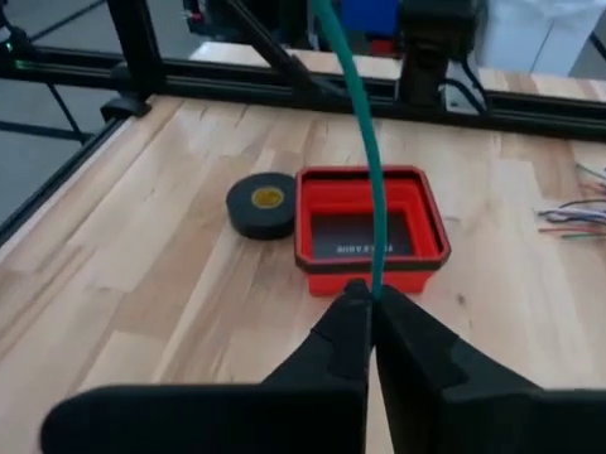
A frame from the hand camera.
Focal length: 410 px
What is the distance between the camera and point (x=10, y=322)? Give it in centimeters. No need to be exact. 32 centimeters, roughly.
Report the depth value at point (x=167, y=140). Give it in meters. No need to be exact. It's about 0.49 meters away.
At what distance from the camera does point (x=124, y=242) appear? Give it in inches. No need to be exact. I'd say 15 inches.
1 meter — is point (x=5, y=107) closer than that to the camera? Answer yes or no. No.
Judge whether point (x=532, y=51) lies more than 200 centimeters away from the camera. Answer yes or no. No.
